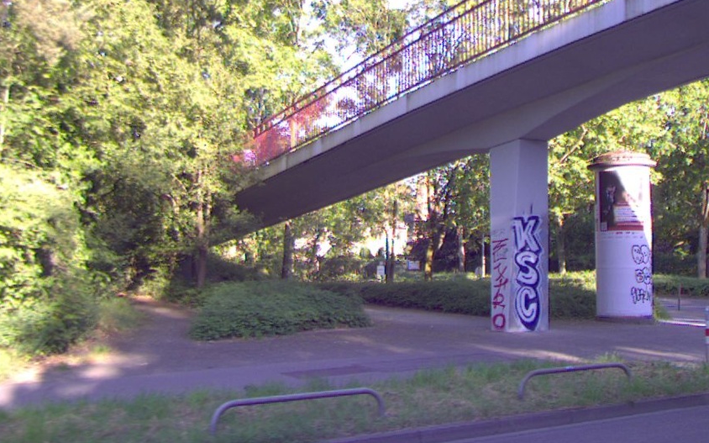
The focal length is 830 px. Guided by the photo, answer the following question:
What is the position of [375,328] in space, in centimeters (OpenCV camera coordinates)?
(44, 203, 1626)

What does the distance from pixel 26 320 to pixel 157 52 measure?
7532 millimetres

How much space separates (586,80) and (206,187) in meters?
12.9

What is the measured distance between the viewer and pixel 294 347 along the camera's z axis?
13.3 meters

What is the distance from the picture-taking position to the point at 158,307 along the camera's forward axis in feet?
70.7

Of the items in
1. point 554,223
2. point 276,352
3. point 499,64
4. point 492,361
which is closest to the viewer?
point 492,361

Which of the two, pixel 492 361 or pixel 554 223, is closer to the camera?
pixel 492 361

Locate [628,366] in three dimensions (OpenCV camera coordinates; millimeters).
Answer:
(3719, 1880, 11112)

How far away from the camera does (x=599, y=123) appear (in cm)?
2528

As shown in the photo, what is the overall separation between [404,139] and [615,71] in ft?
21.0

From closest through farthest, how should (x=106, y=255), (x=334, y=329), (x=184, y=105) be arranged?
(x=334, y=329), (x=106, y=255), (x=184, y=105)

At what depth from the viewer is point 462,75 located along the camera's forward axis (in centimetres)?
1587

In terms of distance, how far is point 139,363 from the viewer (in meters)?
11.7

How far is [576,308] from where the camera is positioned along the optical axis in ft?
71.5

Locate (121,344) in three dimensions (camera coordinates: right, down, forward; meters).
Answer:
(-3.91, 1.98, 13.94)

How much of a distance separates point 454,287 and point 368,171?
395 centimetres

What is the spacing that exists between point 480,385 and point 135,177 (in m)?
10.1

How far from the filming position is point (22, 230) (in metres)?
12.2

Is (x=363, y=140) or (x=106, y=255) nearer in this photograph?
(x=106, y=255)

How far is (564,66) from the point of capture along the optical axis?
1483cm

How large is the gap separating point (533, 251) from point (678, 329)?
3.24 m

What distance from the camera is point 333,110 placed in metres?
20.6

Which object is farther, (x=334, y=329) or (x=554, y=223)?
(x=554, y=223)
